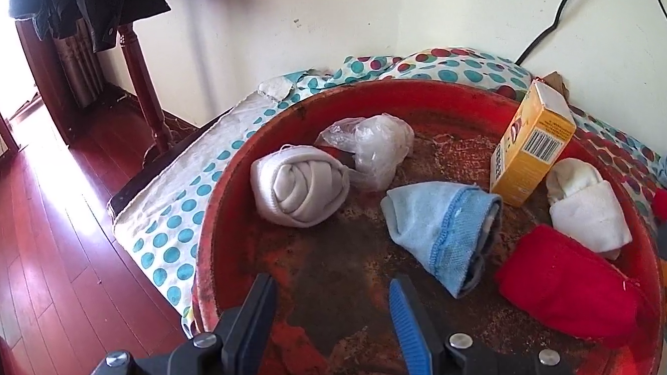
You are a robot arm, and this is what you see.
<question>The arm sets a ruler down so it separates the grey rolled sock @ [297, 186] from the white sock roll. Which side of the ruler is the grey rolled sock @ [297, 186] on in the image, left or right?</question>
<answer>left</answer>
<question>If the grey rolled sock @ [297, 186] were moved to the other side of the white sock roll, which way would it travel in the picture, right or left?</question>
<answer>right</answer>
